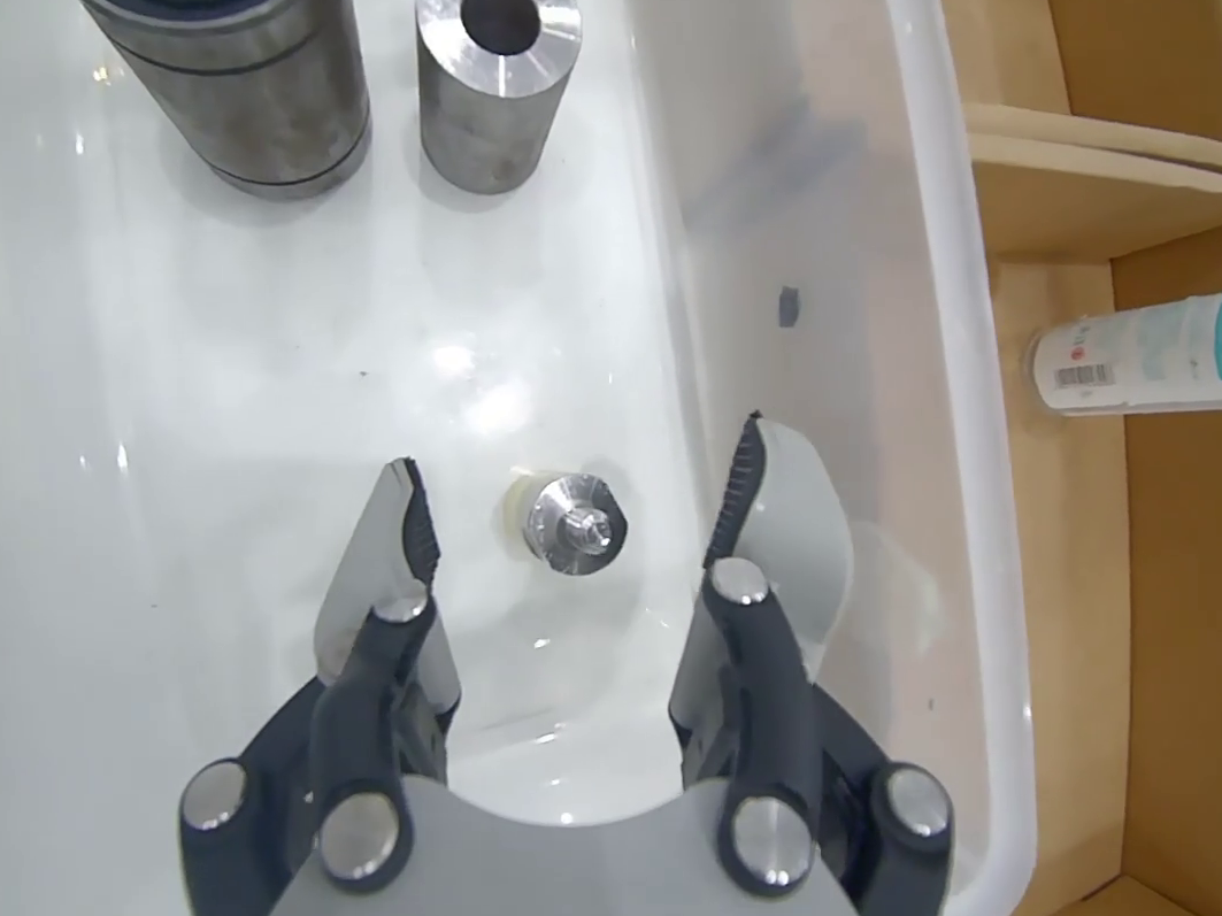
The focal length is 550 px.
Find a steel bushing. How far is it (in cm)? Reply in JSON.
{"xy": [497, 46], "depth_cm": 13.4}
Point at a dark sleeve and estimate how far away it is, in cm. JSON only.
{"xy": [207, 24], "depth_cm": 9.2}
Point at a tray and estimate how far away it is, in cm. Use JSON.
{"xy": [932, 161], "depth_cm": 9.6}
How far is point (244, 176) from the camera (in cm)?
14.6
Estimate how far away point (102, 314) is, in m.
0.149
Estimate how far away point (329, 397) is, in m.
0.165
